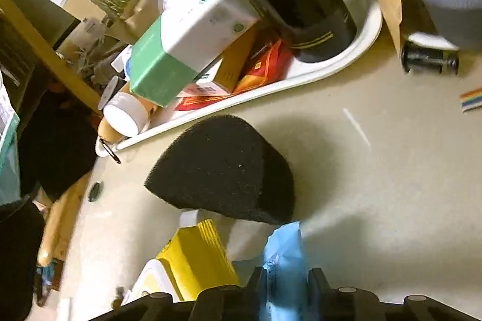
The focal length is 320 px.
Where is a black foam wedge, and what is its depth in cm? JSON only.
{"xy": [224, 170], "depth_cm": 21.0}
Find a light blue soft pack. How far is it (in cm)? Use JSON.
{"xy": [284, 287], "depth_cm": 14.4}
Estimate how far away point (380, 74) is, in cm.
22.3
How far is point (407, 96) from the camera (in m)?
0.204
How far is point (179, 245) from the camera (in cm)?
18.4
